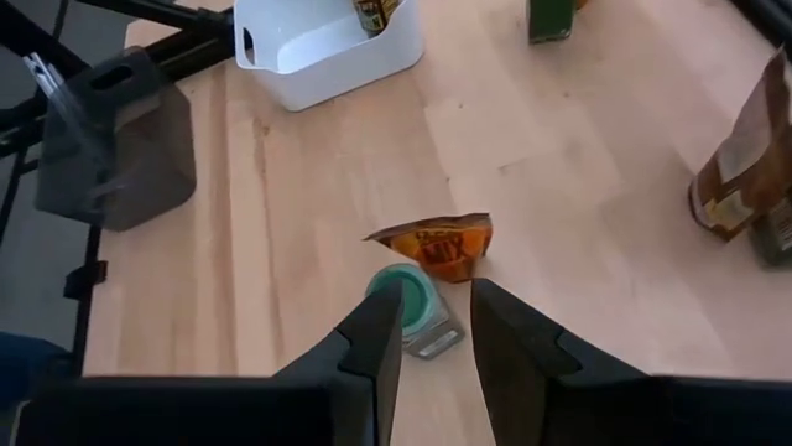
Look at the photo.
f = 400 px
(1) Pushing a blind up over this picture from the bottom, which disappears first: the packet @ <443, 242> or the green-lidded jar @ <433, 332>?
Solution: the green-lidded jar
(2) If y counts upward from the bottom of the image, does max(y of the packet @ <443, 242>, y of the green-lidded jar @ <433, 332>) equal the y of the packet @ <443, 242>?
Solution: yes
